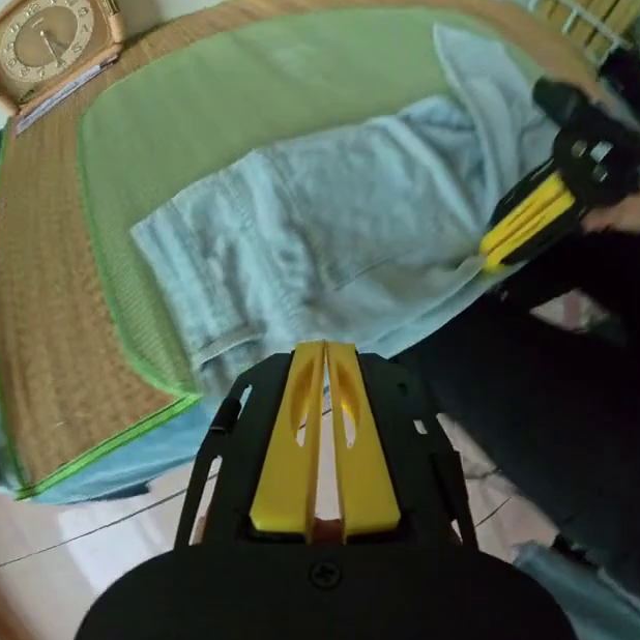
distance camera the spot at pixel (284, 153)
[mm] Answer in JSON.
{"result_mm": 388}
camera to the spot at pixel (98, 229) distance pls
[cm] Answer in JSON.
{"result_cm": 39.0}
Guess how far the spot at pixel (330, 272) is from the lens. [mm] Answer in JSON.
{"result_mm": 343}
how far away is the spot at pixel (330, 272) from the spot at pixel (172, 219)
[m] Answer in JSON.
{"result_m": 0.239}
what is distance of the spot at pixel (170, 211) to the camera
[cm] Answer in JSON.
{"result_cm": 37.6}
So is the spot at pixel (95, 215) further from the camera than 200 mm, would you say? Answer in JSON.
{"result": true}
